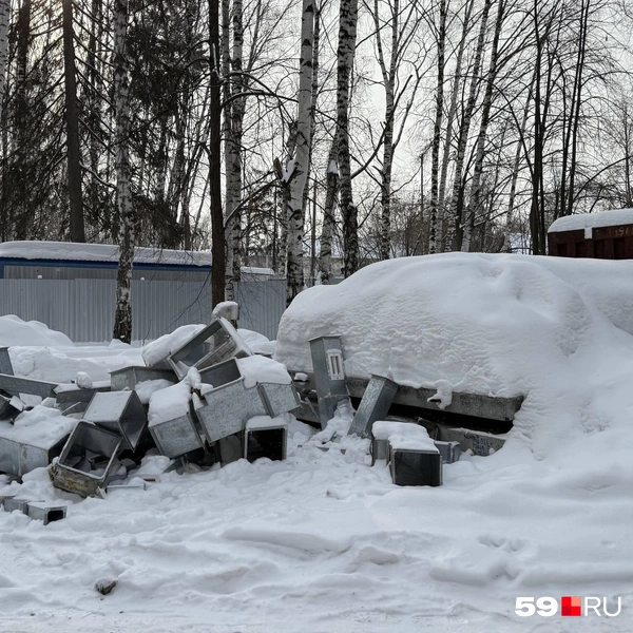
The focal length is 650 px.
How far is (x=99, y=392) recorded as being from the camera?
4809 millimetres

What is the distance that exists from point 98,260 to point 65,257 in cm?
83

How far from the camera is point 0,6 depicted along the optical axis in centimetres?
860

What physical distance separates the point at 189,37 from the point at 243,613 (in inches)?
538

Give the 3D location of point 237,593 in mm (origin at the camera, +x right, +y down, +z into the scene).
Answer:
(-341, 1203, 2826)

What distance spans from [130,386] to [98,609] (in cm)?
261

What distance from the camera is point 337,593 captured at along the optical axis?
2.79m

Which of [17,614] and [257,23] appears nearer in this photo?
[17,614]

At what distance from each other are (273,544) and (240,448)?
1.44 m

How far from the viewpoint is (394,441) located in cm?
401

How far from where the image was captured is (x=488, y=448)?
4.29 m

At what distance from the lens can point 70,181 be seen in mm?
15641

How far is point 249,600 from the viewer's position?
2758 mm

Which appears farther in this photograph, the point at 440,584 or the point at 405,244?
the point at 405,244

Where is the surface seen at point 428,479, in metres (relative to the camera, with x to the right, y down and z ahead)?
(0.67, 0.97, 3.89)

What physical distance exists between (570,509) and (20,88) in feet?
53.7

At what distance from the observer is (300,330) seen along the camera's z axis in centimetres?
588

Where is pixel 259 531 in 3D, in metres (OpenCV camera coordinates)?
(-0.29, 1.09, 3.31)

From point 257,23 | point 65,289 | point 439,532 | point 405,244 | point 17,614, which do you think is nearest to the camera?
point 17,614

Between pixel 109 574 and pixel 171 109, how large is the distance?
31.6ft

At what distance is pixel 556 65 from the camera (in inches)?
564

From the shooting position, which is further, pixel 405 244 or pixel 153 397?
pixel 405 244

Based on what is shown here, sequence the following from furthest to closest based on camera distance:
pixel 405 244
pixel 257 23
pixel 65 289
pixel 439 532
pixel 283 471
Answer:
pixel 405 244
pixel 257 23
pixel 65 289
pixel 283 471
pixel 439 532
